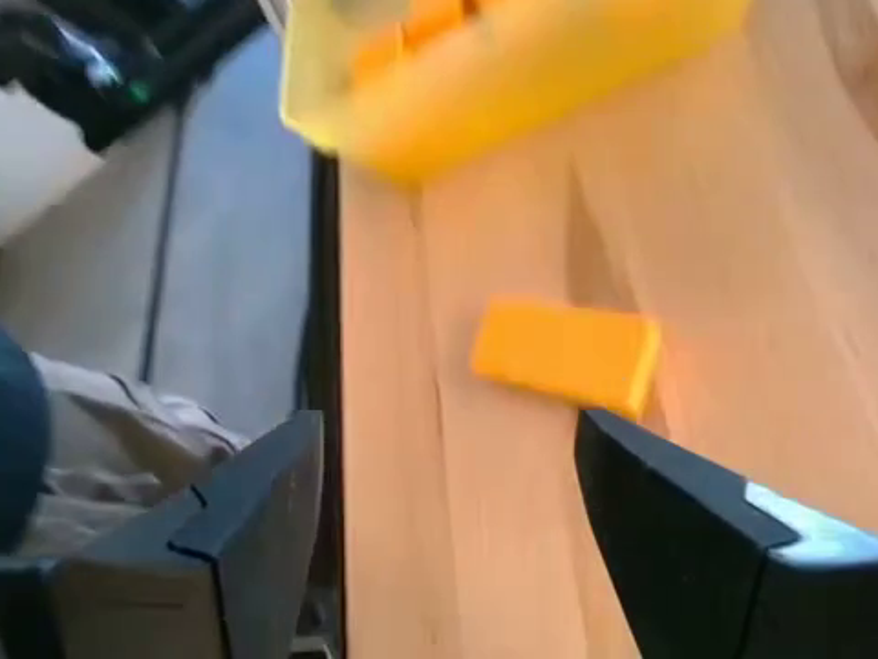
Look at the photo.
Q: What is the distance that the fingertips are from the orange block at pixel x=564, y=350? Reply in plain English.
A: Distance from the fingertips to the orange block at pixel x=564, y=350: 0.107 metres.
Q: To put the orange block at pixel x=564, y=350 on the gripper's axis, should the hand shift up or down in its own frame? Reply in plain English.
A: The gripper should go down.
